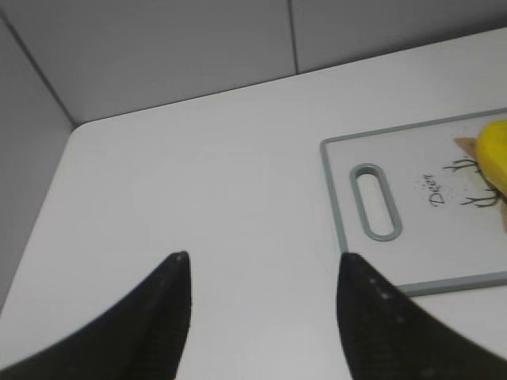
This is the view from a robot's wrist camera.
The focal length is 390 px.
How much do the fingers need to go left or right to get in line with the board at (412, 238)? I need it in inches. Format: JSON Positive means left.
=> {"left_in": -6.3}
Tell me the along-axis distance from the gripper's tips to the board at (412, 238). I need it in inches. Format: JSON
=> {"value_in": 10.2}
